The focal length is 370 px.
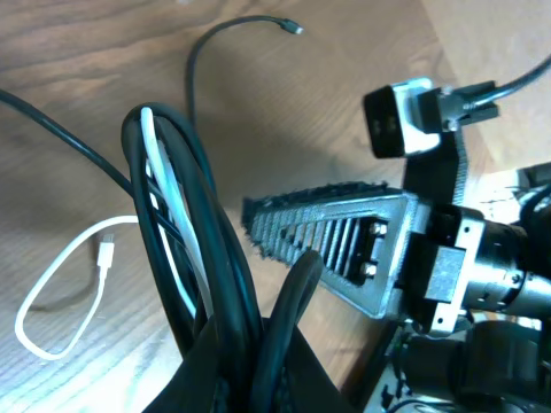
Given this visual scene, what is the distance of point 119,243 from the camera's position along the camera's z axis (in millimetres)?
274

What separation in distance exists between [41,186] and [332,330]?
30.8cm

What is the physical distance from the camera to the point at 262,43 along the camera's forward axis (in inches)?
16.42

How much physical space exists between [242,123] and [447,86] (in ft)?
1.764

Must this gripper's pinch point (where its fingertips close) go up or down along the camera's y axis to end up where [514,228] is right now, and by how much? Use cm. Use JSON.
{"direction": "up", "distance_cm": 2.1}

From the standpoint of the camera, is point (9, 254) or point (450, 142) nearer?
point (450, 142)

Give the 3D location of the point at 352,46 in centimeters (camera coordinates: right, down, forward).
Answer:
(11.1, -23.0, 54.0)

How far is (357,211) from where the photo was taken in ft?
0.595

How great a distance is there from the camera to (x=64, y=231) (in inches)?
9.84

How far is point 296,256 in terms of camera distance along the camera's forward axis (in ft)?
0.610

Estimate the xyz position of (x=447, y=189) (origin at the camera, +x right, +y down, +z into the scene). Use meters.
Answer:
(0.092, -0.009, 0.206)

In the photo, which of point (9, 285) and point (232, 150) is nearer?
point (9, 285)

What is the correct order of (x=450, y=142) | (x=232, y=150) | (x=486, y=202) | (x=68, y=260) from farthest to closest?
1. (x=486, y=202)
2. (x=232, y=150)
3. (x=68, y=260)
4. (x=450, y=142)

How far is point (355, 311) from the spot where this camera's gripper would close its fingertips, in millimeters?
362

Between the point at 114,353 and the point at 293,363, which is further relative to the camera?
the point at 114,353

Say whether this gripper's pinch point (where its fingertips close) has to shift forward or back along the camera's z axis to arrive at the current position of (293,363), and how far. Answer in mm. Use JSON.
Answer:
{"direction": "back", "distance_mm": 25}

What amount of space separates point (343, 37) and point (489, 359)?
0.431 m

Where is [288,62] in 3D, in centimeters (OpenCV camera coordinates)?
(1.5, -16.9, 43.9)

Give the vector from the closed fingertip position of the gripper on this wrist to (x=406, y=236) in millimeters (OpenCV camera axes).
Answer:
(70, -19, 91)

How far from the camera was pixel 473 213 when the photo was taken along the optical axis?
18.0 centimetres

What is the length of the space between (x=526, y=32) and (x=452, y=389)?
0.643 metres

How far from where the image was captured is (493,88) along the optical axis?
0.656ft

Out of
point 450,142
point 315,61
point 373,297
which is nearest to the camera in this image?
point 373,297

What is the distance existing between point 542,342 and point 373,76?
42.8cm

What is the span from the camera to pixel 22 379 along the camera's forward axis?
219 mm

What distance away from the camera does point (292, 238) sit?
18.4cm

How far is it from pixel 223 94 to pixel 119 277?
199 millimetres
